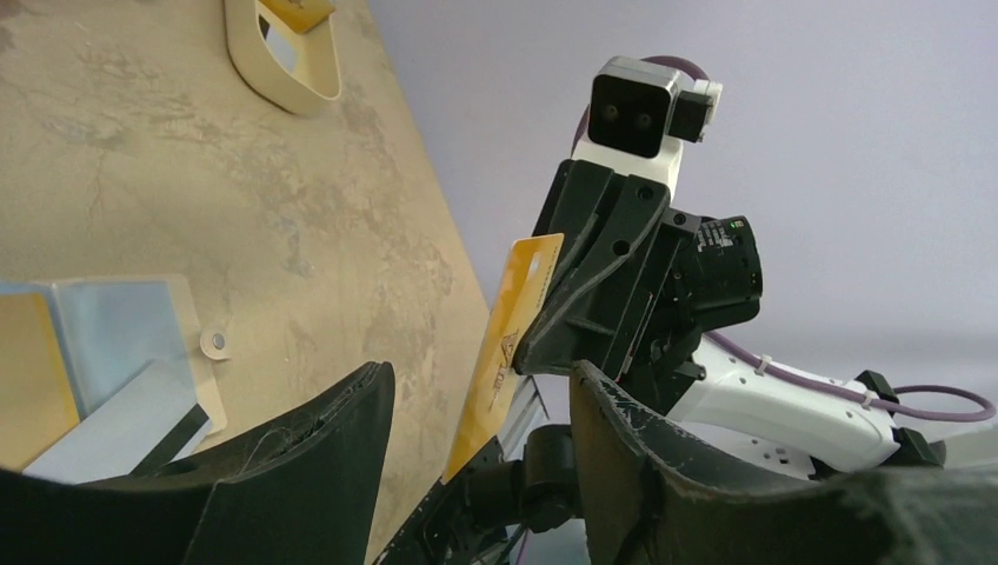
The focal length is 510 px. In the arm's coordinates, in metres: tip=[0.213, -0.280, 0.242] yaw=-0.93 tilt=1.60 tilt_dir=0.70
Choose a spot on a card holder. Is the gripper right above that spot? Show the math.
Card holder: pixel (140, 318)
Going straight down, the gripper lands at: (39, 525)
Error right in the picture ~ -0.018 m, after correcting for the viewing angle (in raw pixels, the point is right of the landing spot)
Error up in the picture ~ 0.110 m
Picture right, in the arm's axes = (cos(yaw), sin(yaw)) = (cos(-0.93), sin(-0.93)) = (0.598, -0.802)
Picture up, in the arm's axes = (-sin(yaw), cos(yaw)) = (0.802, 0.598)
Move = error right * picture right + error up * picture up = -0.018 * (0.598, -0.802) + 0.110 * (0.802, 0.598) = (0.077, 0.080) m
Target = tip + move = (0.213, -0.280) + (0.077, 0.080) = (0.290, -0.200) m
Length of the move = sqrt(0.077**2 + 0.080**2) = 0.111 m
Lined up (within 0.02 m)? 0.111 >= 0.02, so no
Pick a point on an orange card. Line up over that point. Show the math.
Orange card: pixel (504, 343)
Going straight down, the gripper lands at: (39, 525)
Error right in the picture ~ 0.018 m
Error up in the picture ~ 0.024 m
Picture right, in the arm's axes = (cos(yaw), sin(yaw)) = (cos(-0.93), sin(-0.93)) = (0.598, -0.802)
Picture up, in the arm's axes = (-sin(yaw), cos(yaw)) = (0.802, 0.598)
Move = error right * picture right + error up * picture up = 0.018 * (0.598, -0.802) + 0.024 * (0.802, 0.598) = (0.030, 0.000) m
Target = tip + move = (0.213, -0.280) + (0.030, 0.000) = (0.243, -0.280) m
Length of the move = sqrt(0.030**2 + 0.000**2) = 0.030 m
Lined up before moving (within 0.02 m)? 0.030 >= 0.02, so no
